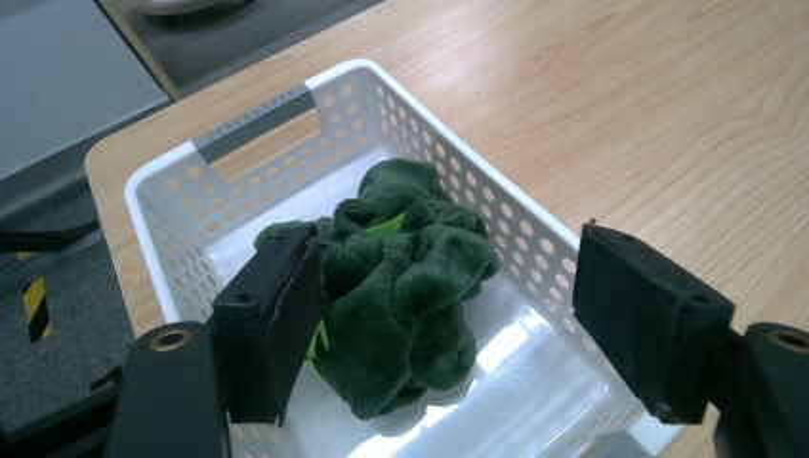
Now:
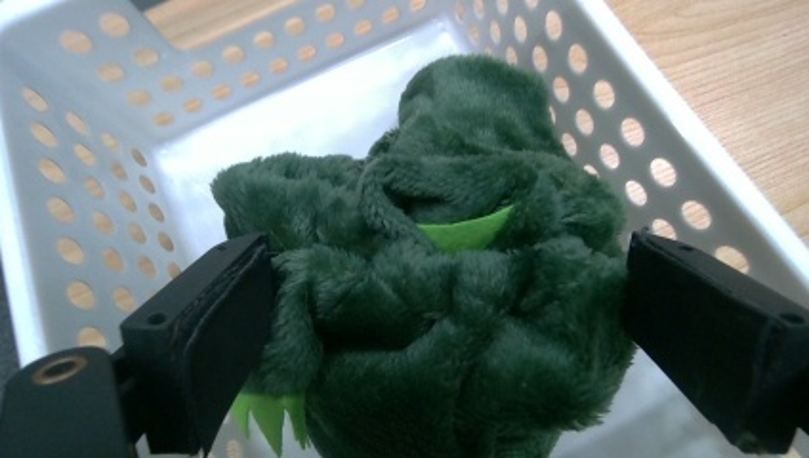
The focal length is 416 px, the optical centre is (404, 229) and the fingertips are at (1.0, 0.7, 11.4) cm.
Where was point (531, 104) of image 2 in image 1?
[427, 178]
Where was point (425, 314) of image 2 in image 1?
[371, 260]
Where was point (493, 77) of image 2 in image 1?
[403, 167]
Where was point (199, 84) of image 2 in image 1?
[235, 203]
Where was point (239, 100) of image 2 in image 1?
[258, 210]
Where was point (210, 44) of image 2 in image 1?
[243, 177]
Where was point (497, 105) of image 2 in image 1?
[407, 181]
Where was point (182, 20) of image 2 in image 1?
[228, 166]
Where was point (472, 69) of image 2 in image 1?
[391, 166]
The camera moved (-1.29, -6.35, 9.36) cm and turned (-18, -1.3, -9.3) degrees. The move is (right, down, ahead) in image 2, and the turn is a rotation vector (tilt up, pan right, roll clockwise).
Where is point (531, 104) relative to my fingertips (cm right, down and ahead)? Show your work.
In image 1: (427, 178)
Lens distortion: small
Without the rotation = (427, 178) rotated by (18, 1.3, 9.3) degrees = (459, 41)
Parallax in x = 459 - 531 = -72 px
Pixels from centre = 459 - 404 = 55 px
Depth = (focal length × move right - pixels from centre × move ahead) / parallax = (416 × (-1.29) - 55 × 9.36) / (-72) = (-536.64 - 514.8) / (-72) = -1051.44 / (-72) = 14.6 cm
Right of the camera = (x - centre x) × depth / focal length = (531 - 404) × 14.6 / 416 = 4.5 cm
Down from the camera = (y - centre y) × depth / focal length = (104 - 229) × 14.6 / 416 = -4.4 cm
From the fingertips = (right, down, depth) - fingertips = (4.5, -4.4, 14.6) - (1.0, 0.7, 11.4) = (3.5, -5.1, 3.2) cm
Would closing now pinch that exact spot? no
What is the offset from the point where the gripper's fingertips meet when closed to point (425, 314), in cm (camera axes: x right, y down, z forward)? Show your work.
In image 1: (371, 260)
Lens distortion: small
Without the rotation = (371, 260) rotated by (18, 1.3, 9.3) degrees = (386, 123)
Parallax in y = 123 - 314 = -191 px
Pixels from centre = 123 - 229 = -106 px
Depth = (focal length × move down - pixels from centre × move ahead) / parallax = (416 × (-6.35) - (-106) × 9.36) / (-191) = (-2641.6 - (-992.16)) / (-191) = -1649.44 / (-191) = 8.6 cm
Right of the camera = (x - centre x) × depth / focal length = (425 - 404) × 8.6 / 416 = 0.4 cm
Down from the camera = (y - centre y) × depth / focal length = (314 - 229) × 8.6 / 416 = 1.8 cm
From the fingertips = (right, down, depth) - fingertips = (0.4, 1.8, 8.6) - (1.0, 0.7, 11.4) = (-0.6, 1.1, -2.8) cm
Would closing now pinch that exact spot? maybe
